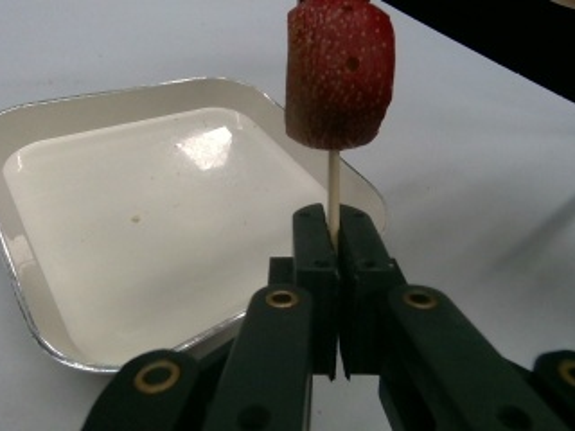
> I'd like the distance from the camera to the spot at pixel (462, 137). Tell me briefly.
Depth: 0.291 m.
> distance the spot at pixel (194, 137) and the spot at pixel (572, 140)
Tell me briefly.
Best guess: 0.308 m.
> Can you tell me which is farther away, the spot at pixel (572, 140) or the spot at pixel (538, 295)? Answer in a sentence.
The spot at pixel (572, 140) is farther.
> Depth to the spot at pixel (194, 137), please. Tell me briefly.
0.222 m.
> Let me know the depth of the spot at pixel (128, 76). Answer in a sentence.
That's 0.259 m.
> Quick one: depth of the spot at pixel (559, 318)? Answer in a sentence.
I'd say 0.181 m.
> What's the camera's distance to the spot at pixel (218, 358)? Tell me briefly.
Looks like 0.066 m.
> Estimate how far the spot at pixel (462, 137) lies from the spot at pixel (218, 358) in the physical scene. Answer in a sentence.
It's about 0.279 m.
